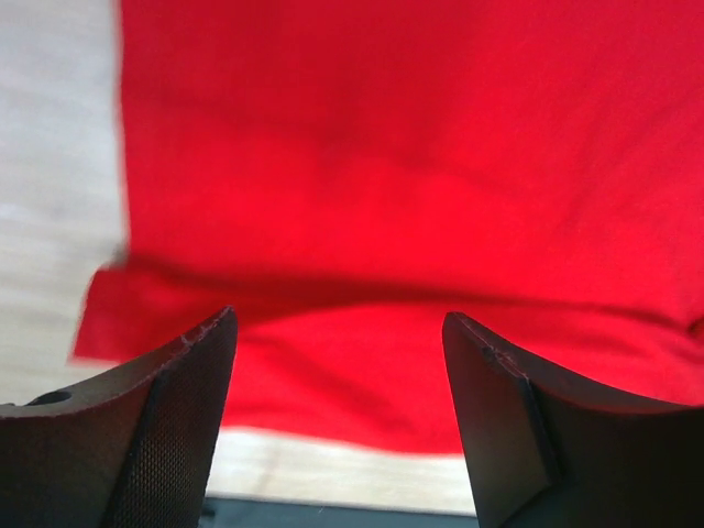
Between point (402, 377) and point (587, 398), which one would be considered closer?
point (587, 398)

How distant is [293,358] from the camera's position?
265mm

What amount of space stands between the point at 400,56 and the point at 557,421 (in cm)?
15.9

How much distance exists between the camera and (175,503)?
0.095 metres

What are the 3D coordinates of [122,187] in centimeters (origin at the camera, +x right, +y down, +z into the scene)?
(-10.7, -3.7, 20.0)

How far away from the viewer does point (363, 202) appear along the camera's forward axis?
215 millimetres

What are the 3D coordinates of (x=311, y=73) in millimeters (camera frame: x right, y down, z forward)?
(-17, -82, 182)

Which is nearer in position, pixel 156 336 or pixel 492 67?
pixel 492 67

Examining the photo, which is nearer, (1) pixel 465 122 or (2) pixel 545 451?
(2) pixel 545 451

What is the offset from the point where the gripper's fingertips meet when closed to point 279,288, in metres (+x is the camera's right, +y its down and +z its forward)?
(-0.037, -0.006, 0.088)

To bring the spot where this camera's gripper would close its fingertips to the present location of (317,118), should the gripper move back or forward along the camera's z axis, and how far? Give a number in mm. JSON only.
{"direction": "forward", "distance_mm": 42}

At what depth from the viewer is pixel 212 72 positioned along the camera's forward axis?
0.583ft

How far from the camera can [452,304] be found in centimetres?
25.4

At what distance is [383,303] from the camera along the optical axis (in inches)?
9.80

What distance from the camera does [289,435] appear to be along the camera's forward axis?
0.299 metres

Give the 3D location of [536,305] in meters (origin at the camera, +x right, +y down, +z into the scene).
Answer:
(0.111, 0.023, 0.261)

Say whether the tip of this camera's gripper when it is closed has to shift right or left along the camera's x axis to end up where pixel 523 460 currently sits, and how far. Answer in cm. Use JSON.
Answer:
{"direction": "right", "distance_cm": 3.7}

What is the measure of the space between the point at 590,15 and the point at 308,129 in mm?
128

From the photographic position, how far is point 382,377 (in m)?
0.282

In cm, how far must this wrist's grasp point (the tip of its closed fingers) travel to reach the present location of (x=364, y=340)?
11.7

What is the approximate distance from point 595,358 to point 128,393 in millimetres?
298

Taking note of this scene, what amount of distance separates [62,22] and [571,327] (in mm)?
304

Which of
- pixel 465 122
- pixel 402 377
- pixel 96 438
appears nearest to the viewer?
pixel 96 438

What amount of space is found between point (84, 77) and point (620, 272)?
291mm

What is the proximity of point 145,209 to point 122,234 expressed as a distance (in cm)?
2.0

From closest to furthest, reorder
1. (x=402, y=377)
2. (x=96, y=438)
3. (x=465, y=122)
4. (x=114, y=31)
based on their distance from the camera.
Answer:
(x=96, y=438), (x=114, y=31), (x=465, y=122), (x=402, y=377)

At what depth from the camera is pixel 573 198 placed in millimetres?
224
